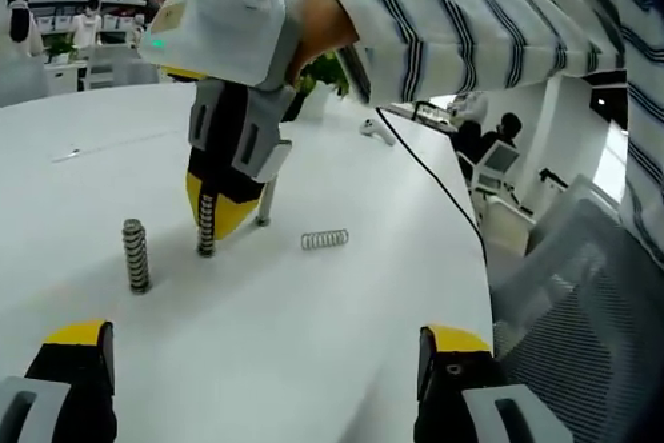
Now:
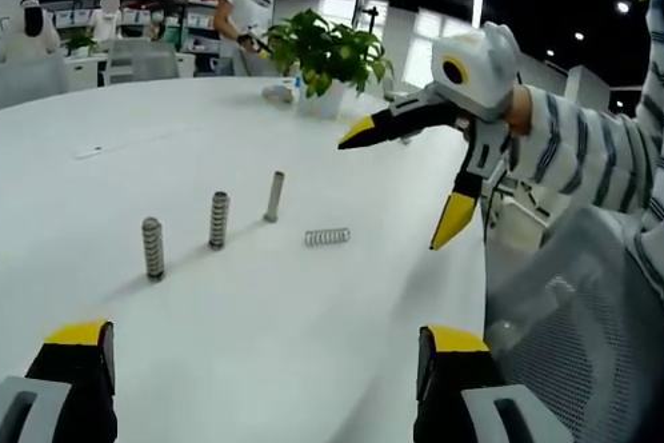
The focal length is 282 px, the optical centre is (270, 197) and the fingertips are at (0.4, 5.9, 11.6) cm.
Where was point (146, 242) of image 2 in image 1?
[127, 248]
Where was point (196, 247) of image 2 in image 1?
[184, 254]
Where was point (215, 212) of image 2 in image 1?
[203, 218]
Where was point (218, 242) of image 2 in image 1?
[207, 247]
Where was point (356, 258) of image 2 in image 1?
[356, 260]
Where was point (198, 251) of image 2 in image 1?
[186, 258]
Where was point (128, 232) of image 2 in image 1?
[108, 238]
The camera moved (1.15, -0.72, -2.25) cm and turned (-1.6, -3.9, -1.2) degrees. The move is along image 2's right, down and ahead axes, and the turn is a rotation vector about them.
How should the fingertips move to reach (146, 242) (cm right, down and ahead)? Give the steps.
Match in image 1: (127, 248)
Lens distortion: too large to triangulate
Depth ≈ 19.3 cm
Right of the camera ≈ -9.3 cm
Down from the camera ≈ 3.3 cm
From the fingertips = (right, down, depth) − fingertips = (-9.3, 3.3, 19.3) − (0.4, 5.9, 11.6) = (-9.7, -2.6, 7.7) cm
Would the fingertips close on that exact spot? no
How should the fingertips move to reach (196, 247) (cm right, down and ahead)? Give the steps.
Match in image 1: (184, 254)
Lens distortion: small
With the camera's turn undone = (184, 254) rotated by (1.6, 3.9, 1.2) degrees = (204, 243)
Parallax in x = 204 − 196 = 8 px, too small to triangulate
Depth ≈ 26.1 cm
Right of the camera ≈ -7.1 cm
Down from the camera ≈ 4.8 cm
From the fingertips = (right, down, depth) − fingertips = (-7.1, 4.8, 26.1) − (0.4, 5.9, 11.6) = (-7.5, -1.1, 14.5) cm
Would the fingertips close on that exact spot? no
